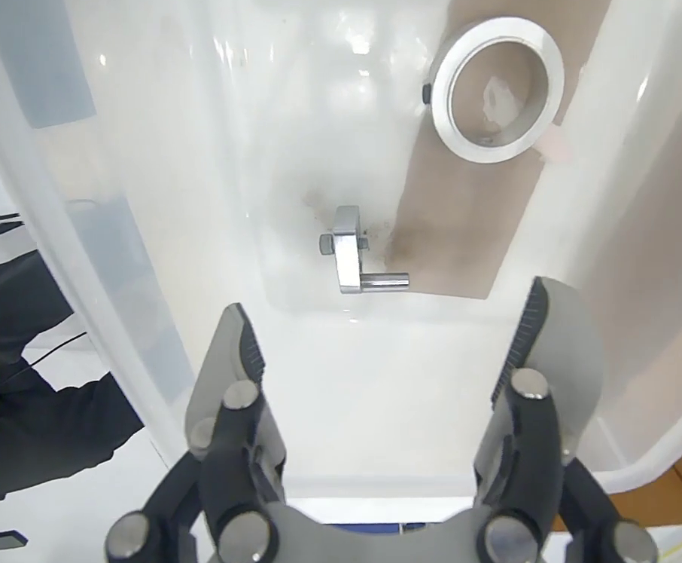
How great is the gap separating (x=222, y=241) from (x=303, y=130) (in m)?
0.068

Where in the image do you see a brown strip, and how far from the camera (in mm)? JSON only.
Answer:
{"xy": [475, 218], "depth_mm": 172}

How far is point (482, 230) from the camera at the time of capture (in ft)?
0.575

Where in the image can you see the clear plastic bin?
(108, 292)

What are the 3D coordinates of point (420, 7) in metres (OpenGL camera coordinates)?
(0.029, 0.096, -0.125)

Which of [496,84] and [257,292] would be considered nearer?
[496,84]

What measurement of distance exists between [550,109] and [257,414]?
0.483 ft

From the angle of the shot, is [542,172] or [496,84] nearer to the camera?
[496,84]

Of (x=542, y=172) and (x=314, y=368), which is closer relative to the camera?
(x=542, y=172)

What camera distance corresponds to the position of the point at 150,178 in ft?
0.518

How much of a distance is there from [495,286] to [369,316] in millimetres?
73

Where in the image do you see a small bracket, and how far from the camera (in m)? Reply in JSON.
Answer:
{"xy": [354, 260], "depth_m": 0.161}

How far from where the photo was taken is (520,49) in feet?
0.420

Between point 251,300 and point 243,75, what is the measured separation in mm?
110

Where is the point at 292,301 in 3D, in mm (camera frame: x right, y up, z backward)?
(-24, -12, -206)

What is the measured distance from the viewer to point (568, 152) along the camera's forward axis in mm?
152

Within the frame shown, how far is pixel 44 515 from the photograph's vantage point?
2147 mm

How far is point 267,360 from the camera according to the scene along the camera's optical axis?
0.767 ft

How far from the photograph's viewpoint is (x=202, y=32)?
0.133 metres

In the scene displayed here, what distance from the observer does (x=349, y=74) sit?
13.9 cm

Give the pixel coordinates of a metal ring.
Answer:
[495,92]
